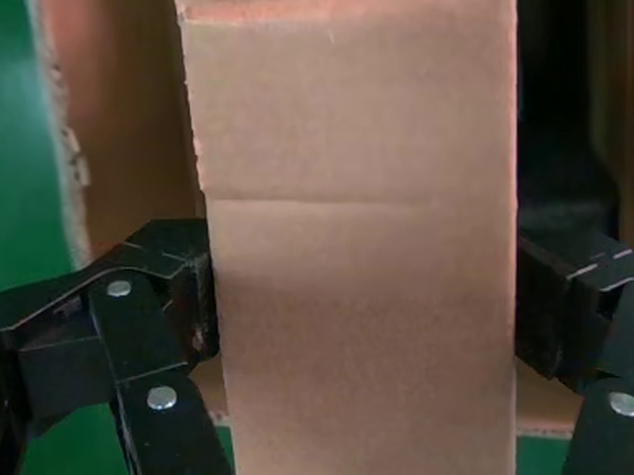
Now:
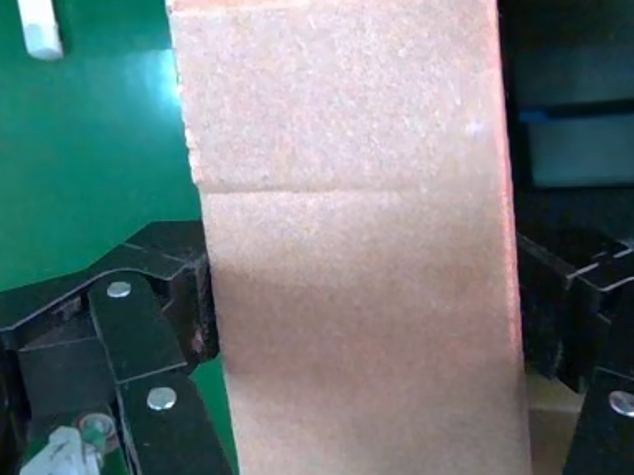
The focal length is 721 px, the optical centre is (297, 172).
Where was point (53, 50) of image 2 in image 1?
out of view
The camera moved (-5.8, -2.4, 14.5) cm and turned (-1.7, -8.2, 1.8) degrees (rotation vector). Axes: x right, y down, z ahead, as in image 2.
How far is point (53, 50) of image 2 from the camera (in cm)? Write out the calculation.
Match in image 1: out of view, so can't triangulate
Depth by eye ≈ 137.4 cm
